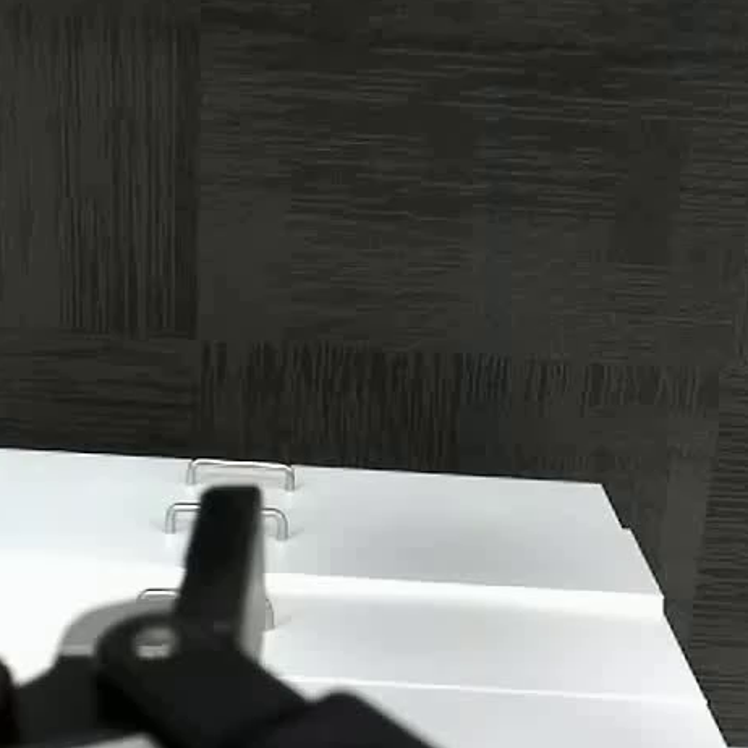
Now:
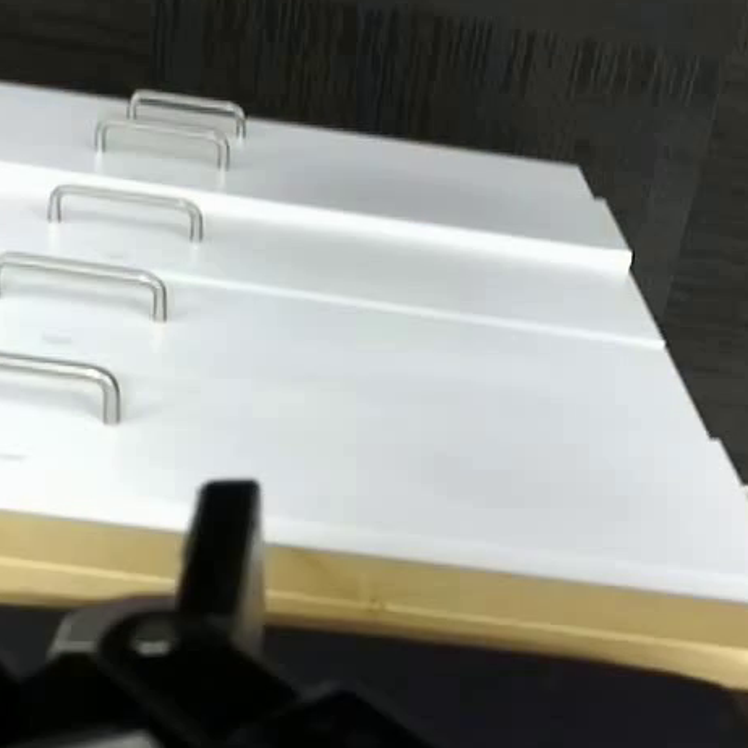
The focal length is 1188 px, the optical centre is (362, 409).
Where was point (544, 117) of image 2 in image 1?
[562, 434]
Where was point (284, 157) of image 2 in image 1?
[333, 515]
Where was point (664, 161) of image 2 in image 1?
[678, 461]
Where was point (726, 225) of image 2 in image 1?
[742, 514]
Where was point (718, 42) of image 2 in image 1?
[714, 356]
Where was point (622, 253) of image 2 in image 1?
[654, 596]
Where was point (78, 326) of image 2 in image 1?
out of view
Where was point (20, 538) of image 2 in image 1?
out of view
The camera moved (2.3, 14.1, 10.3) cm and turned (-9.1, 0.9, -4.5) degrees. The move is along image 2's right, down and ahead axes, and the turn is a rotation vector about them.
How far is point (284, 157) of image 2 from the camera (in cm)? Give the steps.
Same point in image 1: (333, 515)
Lens distortion: small
Without the rotation = (333, 515) rotated by (9.1, -0.9, 4.5) degrees = (314, 323)
Shift in y = 323 - 157 = 166 px
Pixels from centre = 323 - 409 = -86 px
Depth = (focal length · move down - pixels from centre · move ahead) / shift = (1188 · 14.1 - (-86) · 10.3) / 166 = (16750.8 - (-885.8)) / 166 = 17636.6 / 166 = 106.2 cm
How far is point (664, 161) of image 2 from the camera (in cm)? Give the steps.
Same point in image 1: (678, 461)
Lens distortion: small
Without the rotation = (678, 461) rotated by (9.1, -0.9, 4.5) degrees = (662, 296)
Shift in y = 296 - 161 = 135 px
Pixels from centre = 296 - 409 = -113 px
Depth = (focal length · move down - pixels from centre · move ahead) / shift = (1188 · 14.1 - (-113) · 10.3) / 135 = (16750.8 - (-1163.9)) / 135 = 17914.7 / 135 = 132.7 cm
